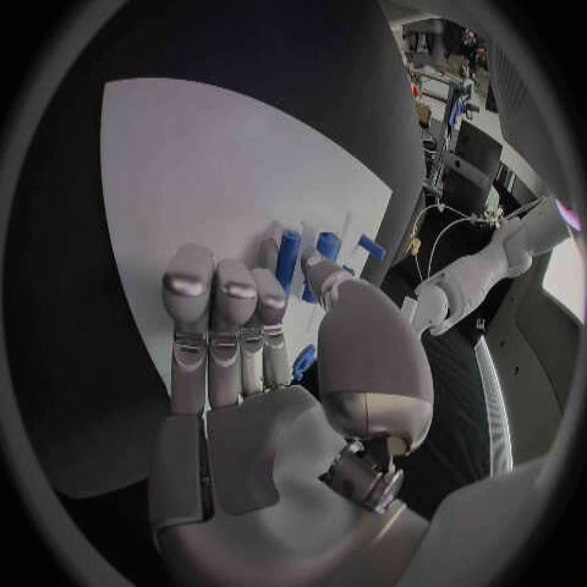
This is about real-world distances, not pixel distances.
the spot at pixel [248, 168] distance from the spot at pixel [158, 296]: 9 centimetres
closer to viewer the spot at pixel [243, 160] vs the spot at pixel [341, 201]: the spot at pixel [243, 160]
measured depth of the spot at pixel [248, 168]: 9 centimetres
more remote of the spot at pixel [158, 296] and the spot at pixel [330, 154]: the spot at pixel [330, 154]
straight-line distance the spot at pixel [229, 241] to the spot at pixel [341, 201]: 13 centimetres
